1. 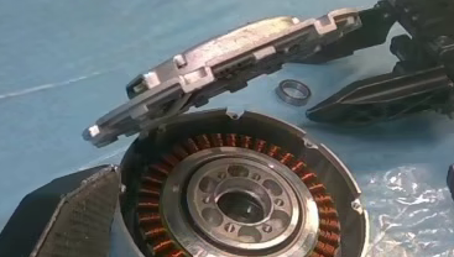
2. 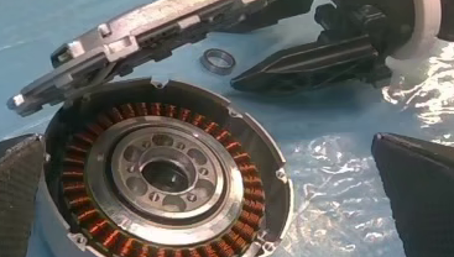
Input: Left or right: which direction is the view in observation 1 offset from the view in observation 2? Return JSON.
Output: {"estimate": "left"}
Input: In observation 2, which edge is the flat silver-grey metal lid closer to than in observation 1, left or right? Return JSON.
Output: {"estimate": "left"}
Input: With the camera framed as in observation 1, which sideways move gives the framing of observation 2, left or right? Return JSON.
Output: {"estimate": "right"}
